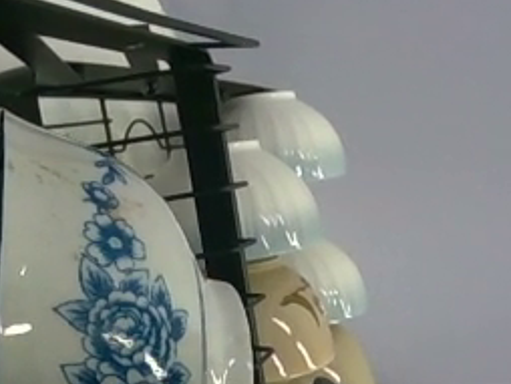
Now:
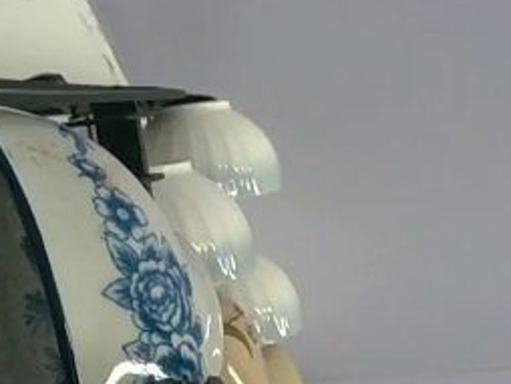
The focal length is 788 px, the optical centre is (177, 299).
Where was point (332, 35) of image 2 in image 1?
[395, 29]
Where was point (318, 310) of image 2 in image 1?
[382, 311]
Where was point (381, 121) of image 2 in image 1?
[444, 115]
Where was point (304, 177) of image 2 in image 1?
[368, 174]
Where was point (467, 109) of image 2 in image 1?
out of view
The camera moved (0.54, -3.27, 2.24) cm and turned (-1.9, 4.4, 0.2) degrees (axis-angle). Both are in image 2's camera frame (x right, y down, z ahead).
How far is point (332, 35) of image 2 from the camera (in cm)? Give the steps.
Same point in image 1: (395, 29)
Lens distortion: small
With the camera's turn undone = (395, 29) rotated by (1.9, -4.4, -0.2) degrees = (332, 4)
Disparity in y = 4 − 35 = -31 px
Pixels from centre = 4 − 299 = -295 px
Depth = (focal length × move down − pixels from centre × move ahead) / disparity = (788 × (-3.27) − (-295) × 2.24) / (-31) = (-2576.76 − (-660.8)) / (-31) = -1915.96 / (-31) = 61.8 cm
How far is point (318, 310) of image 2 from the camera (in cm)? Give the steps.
Same point in image 1: (382, 311)
Lens distortion: small
With the camera's turn undone = (382, 311) rotated by (1.9, -4.4, -0.2) degrees = (319, 284)
Disparity in y = 284 − 310 = -26 px
Pixels from centre = 284 − 299 = -15 px
Depth = (focal length × move down − pixels from centre × move ahead) / disparity = (788 × (-3.27) − (-15) × 2.24) / (-26) = (-2576.76 − (-33.6)) / (-26) = -2543.16 / (-26) = 97.8 cm
